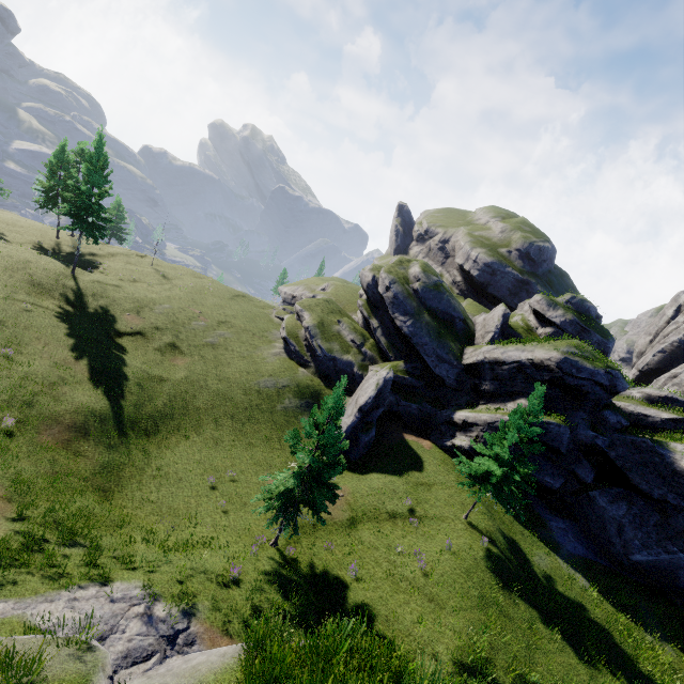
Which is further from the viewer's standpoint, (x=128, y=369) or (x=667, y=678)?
(x=128, y=369)

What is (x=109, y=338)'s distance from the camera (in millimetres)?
32062

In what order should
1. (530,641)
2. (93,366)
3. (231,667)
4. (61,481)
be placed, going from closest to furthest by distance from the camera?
(231,667), (530,641), (61,481), (93,366)

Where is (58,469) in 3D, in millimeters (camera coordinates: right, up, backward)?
(-15790, -7107, -19031)

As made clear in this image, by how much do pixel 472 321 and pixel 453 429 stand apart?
14869 millimetres

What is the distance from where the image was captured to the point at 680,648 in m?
20.5

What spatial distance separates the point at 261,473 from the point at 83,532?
474 inches

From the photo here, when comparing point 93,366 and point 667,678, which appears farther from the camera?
point 93,366

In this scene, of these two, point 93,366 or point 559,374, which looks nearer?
point 559,374

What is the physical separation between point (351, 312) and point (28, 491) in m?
37.4

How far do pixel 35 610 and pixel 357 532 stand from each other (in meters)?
16.5

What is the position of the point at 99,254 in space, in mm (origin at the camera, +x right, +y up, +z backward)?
(-35391, 12734, -50000)

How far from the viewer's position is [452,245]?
6294 cm

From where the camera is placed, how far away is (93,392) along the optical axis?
81.9 feet

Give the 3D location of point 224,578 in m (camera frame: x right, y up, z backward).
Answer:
(-5.16, -10.43, -15.07)

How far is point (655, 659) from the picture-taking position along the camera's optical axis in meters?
18.5

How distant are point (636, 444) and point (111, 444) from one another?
3701 centimetres

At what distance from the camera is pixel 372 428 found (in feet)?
100

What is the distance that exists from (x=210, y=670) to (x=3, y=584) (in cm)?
913

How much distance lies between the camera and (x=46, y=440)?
20.0 meters

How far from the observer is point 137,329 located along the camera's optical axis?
3522cm

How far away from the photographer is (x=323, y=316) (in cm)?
4197

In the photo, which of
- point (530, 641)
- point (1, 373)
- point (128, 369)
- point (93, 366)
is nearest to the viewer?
point (530, 641)
